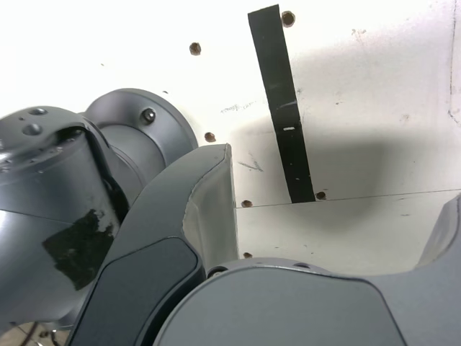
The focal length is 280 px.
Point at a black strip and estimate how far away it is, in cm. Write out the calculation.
Location: (281, 109)
Edges: (269, 108), (297, 102)
Apparent size = √((297 - 269)² + (108 - 102)²) = 29 px
Real size ≈ 2.0 cm
Depth = focal length · real size / apparent size = 280 · 2.0 / 29 = 19.3 cm
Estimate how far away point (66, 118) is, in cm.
14.3
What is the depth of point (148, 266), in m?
0.068
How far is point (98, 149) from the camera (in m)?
0.151
